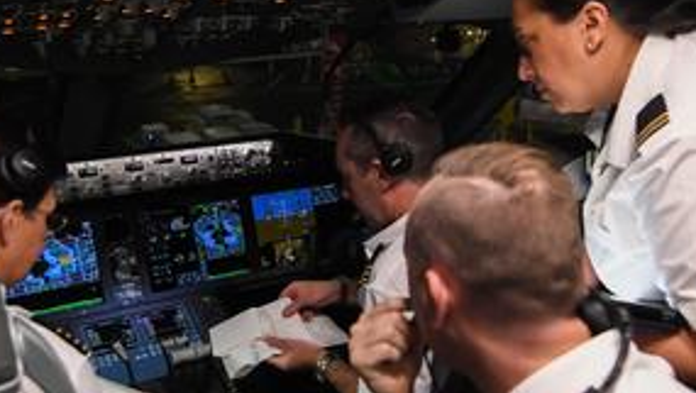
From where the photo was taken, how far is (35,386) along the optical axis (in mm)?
1198

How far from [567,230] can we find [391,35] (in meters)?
2.43

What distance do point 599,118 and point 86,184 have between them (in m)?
1.43

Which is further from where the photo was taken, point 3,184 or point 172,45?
point 172,45

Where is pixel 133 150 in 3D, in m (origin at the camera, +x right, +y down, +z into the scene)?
(-0.67, -0.14, 2.38)

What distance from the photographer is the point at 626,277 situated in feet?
5.66

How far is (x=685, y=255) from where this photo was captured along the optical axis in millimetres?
1444

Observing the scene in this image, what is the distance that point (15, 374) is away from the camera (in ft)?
3.09

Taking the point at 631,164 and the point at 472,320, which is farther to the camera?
the point at 631,164

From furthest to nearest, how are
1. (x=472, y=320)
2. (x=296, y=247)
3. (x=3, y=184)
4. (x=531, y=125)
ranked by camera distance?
(x=531, y=125) → (x=296, y=247) → (x=3, y=184) → (x=472, y=320)

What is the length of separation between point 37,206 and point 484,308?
0.92 m

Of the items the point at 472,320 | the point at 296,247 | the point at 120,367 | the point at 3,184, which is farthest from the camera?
the point at 296,247

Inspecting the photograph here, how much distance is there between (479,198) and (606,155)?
0.94 metres

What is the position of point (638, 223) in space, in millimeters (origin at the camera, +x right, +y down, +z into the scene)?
(576, 60, 1598)

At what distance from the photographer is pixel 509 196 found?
3.10 feet

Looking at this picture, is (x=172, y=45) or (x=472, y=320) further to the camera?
(x=172, y=45)

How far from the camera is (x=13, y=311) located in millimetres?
1340

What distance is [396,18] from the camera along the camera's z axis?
291 cm

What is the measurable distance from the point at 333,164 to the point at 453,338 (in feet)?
5.43

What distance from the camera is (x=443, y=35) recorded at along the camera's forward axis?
3.23m

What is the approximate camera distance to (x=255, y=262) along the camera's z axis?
2.54 meters

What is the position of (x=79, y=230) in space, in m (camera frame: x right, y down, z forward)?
(-0.80, 0.10, 2.24)

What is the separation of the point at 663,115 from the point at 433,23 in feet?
4.84
